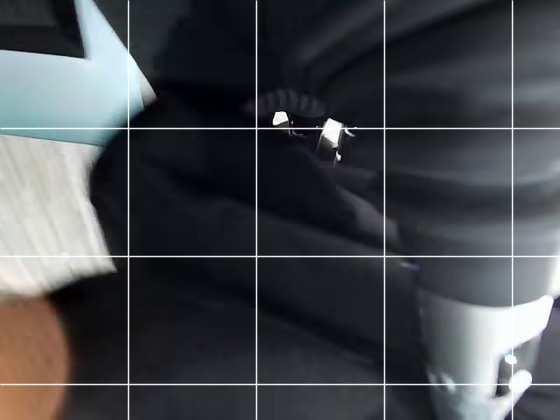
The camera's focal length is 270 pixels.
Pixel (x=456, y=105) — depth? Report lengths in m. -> That's 0.064 metres.
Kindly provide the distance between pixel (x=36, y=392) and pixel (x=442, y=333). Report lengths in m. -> That's roughly 0.160 metres.
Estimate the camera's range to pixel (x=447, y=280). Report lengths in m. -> About 0.079 metres.
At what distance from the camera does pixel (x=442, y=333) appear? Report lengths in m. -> It's 0.127 metres away.
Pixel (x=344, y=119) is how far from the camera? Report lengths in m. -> 0.074 metres from the camera.
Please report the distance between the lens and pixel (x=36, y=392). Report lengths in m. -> Estimated at 0.091 metres.
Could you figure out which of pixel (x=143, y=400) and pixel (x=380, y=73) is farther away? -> Pixel (x=143, y=400) is the farther one.
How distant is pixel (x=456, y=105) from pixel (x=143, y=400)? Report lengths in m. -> Approximately 0.156 metres.
